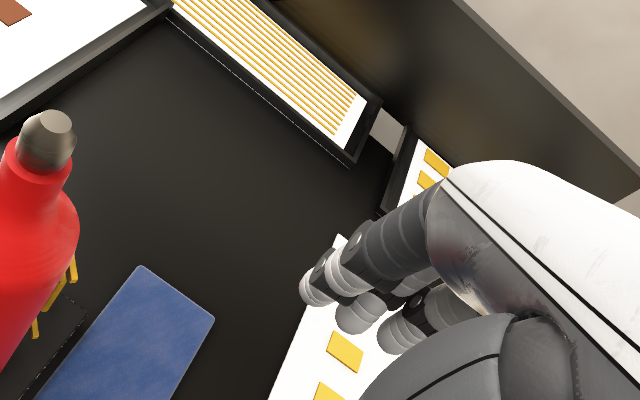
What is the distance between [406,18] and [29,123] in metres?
0.969

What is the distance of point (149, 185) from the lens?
0.784 metres

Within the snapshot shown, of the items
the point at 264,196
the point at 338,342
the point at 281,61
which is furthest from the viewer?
the point at 281,61

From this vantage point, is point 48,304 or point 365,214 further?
point 365,214

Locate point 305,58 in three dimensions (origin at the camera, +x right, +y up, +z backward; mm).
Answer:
(-30, 296, -1173)

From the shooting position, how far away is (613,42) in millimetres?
1751

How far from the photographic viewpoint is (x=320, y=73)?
118.0 cm

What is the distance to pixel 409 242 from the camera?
0.192m

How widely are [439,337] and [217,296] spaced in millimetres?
669

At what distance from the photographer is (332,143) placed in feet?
3.439

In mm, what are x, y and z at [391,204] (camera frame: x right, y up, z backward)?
(139, -9, -1090)

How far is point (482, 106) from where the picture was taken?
1.213 m

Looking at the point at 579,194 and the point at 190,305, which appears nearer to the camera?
the point at 579,194

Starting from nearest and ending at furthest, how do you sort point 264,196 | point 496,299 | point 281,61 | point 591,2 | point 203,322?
point 496,299 < point 203,322 < point 264,196 < point 281,61 < point 591,2

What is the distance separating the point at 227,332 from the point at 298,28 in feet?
2.368

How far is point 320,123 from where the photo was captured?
107.6cm

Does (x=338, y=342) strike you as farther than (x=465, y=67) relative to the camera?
No

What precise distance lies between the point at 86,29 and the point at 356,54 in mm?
579

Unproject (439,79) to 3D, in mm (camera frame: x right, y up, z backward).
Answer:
(257, 259, -1205)

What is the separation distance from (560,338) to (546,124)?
1.198m

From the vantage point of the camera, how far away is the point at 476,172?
0.155 m

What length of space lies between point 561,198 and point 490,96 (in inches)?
44.77

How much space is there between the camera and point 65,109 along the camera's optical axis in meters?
0.770
